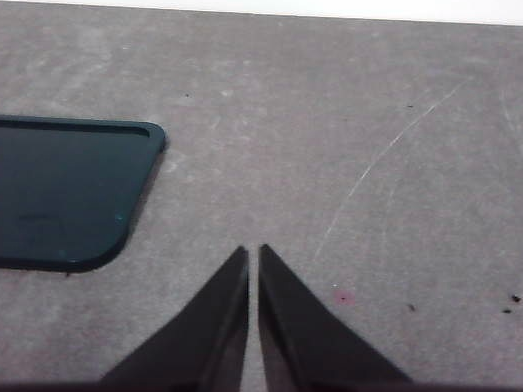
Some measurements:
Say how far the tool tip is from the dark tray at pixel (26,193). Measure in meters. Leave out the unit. 0.250
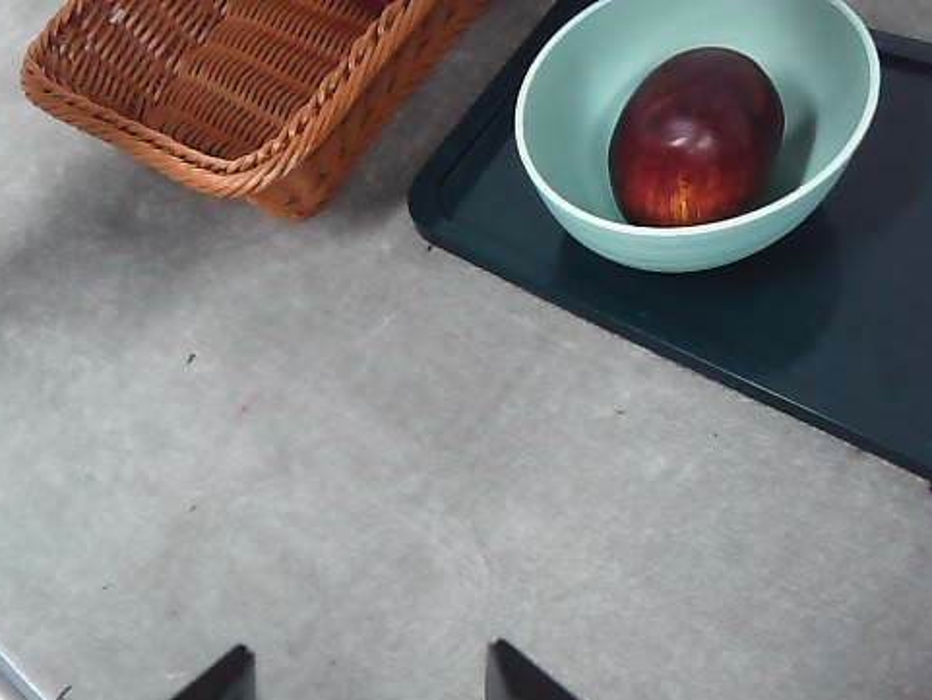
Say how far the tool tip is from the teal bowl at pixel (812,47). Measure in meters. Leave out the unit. 0.306
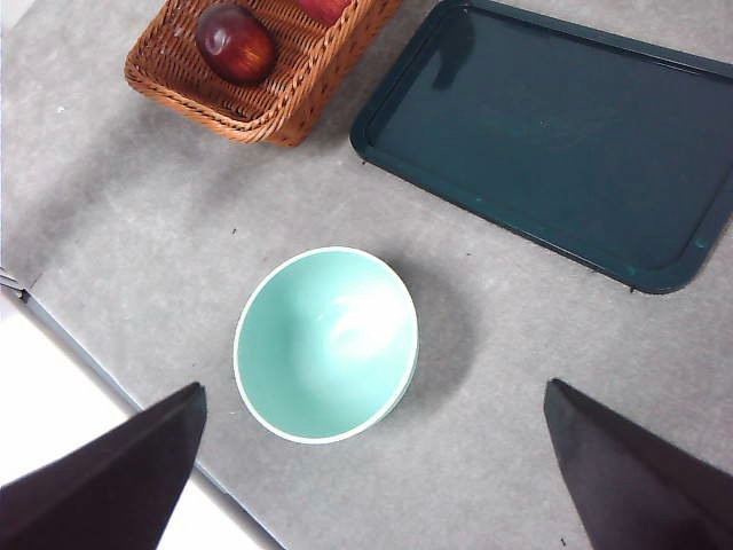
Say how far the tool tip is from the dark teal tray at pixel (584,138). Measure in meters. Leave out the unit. 0.301
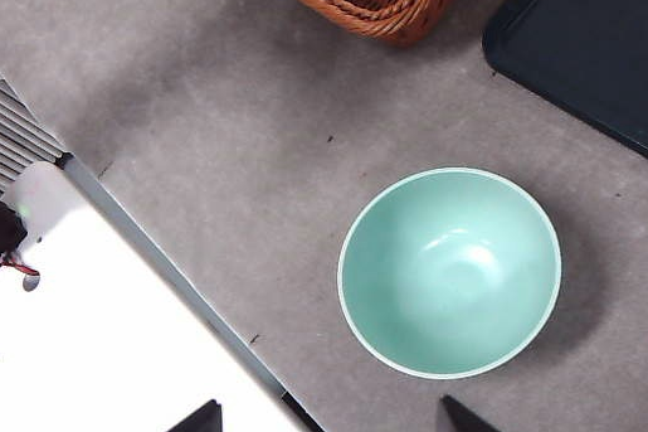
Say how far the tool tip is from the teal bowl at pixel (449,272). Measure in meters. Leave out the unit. 0.253
